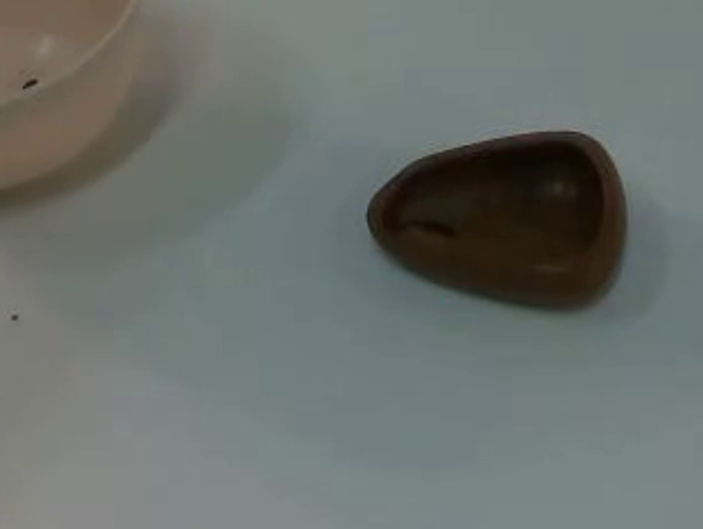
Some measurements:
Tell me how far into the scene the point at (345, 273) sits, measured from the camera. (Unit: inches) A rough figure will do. 20 inches
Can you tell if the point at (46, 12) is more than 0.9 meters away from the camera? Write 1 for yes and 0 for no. 0
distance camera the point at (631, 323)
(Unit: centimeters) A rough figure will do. 49 centimeters
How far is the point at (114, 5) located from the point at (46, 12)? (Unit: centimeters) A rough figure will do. 5 centimeters
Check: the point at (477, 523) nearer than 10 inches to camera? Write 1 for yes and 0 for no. 0
